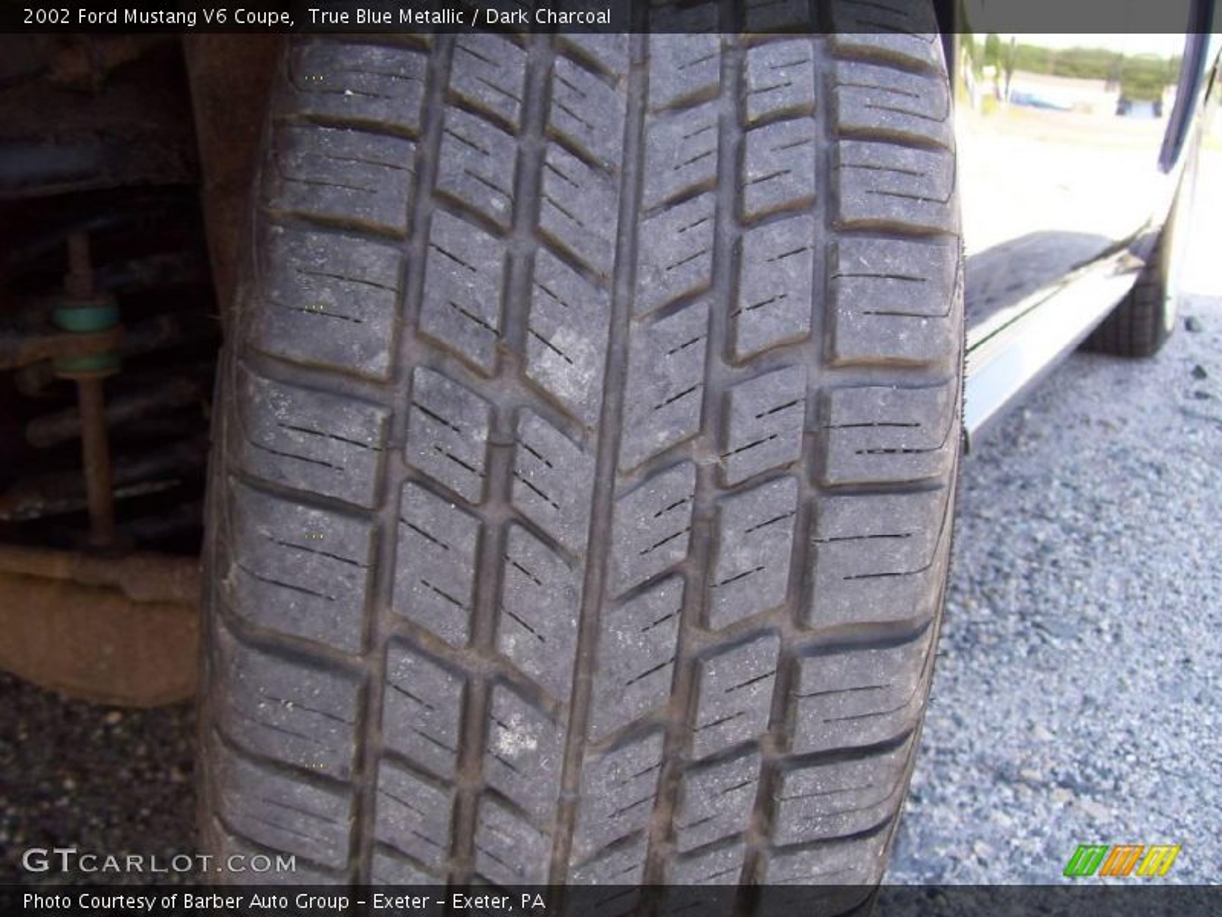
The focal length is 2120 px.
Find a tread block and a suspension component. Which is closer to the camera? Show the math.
Tread block: pixel (567, 336), depth ≈ 62.9 cm
Suspension component: pixel (90, 382), depth ≈ 79.3 cm
Depths: 62.9 < 79.3
Answer: tread block
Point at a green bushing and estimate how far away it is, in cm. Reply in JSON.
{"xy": [86, 326], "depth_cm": 77.8}
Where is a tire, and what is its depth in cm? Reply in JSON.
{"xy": [585, 463], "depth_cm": 63.1}
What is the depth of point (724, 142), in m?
0.641
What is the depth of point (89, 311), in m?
0.778
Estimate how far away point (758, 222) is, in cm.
63.9
